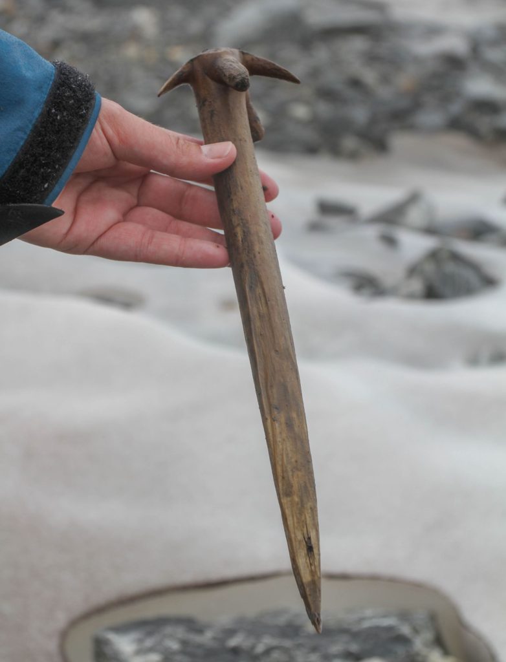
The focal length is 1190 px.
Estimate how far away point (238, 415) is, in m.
1.236
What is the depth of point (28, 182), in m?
0.870
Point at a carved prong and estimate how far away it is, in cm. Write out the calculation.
Position in the image: (266, 67)
Edge pixels: (241, 57), (300, 81)
Size in the image = √((300 - 241)² + (81 - 57)²) = 64 px
Physical size ≈ 4.8 cm
Depth = focal length × physical size / size in the image = 1190 × 4.8 / 64 = 89.2 cm
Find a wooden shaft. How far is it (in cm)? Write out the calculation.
Position in the image: (268, 330)
Edge pixels: (200, 72), (319, 628)
Size in the image = √((319 - 200)² + (628 - 72)²) = 569 px
Physical size ≈ 38.2 cm
Depth = focal length × physical size / size in the image = 1190 × 38.2 / 569 = 79.9 cm
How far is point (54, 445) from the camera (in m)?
1.183
